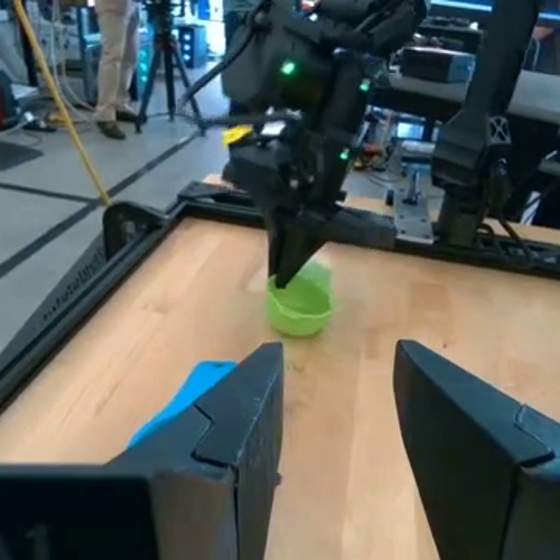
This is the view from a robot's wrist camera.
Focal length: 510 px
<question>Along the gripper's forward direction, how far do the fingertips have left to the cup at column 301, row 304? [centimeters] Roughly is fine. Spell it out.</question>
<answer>Thirty-six centimetres.</answer>
